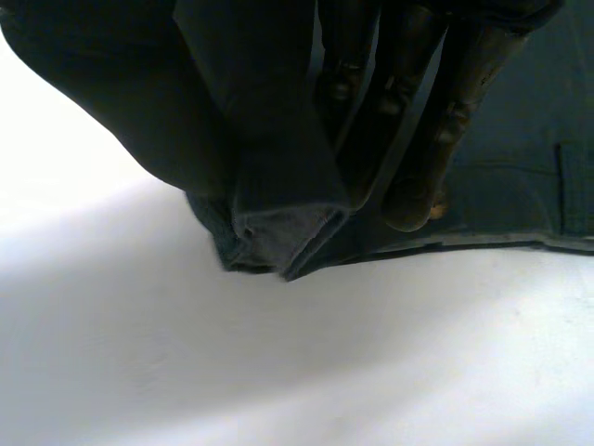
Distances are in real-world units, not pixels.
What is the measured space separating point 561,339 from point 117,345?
24.0 cm

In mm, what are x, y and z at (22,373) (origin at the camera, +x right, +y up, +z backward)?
(-134, -76, -180)

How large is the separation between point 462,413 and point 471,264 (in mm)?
79

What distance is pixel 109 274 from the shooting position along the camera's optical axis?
18.7 cm

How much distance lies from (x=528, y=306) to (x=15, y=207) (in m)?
0.281

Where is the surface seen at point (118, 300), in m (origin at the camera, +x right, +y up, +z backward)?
(-0.089, -0.041, -0.186)

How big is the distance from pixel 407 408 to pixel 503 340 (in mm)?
64

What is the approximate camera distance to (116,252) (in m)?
0.188

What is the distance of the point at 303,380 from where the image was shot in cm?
18.7

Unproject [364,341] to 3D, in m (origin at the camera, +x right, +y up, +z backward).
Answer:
(0.037, -0.063, -0.190)

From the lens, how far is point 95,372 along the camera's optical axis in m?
0.182

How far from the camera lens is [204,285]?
18.8 centimetres

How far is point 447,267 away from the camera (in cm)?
20.0

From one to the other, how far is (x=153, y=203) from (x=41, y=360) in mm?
96

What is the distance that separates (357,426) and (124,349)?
125mm

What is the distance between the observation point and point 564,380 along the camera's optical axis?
0.199m

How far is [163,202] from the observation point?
0.630 ft

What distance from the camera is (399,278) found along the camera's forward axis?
0.196 m
